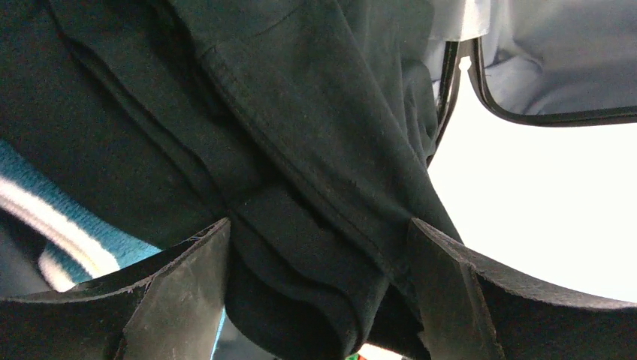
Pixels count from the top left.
sideways alignment to the black garment at 300,127 (centimetres; positive means right):
-0.8
remaining fingertip advance to the black garment at 300,127 (centimetres):
1.8
